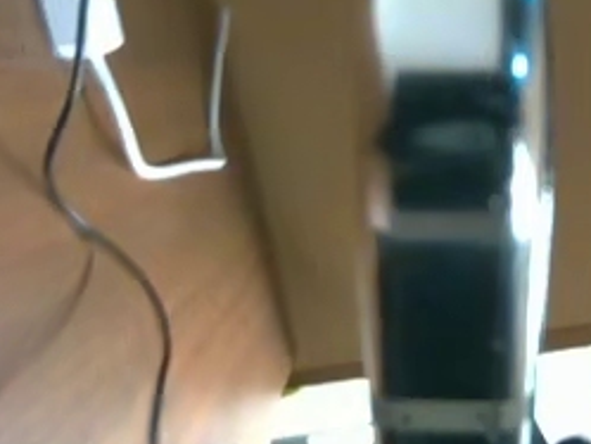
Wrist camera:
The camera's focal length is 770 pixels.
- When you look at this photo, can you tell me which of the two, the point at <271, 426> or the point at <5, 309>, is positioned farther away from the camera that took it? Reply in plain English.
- The point at <271, 426> is the farther one.
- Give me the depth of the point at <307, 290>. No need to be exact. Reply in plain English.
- The depth is 99 centimeters.
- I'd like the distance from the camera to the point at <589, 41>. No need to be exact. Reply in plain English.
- 83 centimeters.
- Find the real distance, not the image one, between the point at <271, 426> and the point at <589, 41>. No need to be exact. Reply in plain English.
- My estimate is 55 centimeters.
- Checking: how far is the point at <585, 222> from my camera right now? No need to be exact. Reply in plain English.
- Depth: 87 centimeters.
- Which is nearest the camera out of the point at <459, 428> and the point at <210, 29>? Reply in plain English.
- That would be the point at <459, 428>.
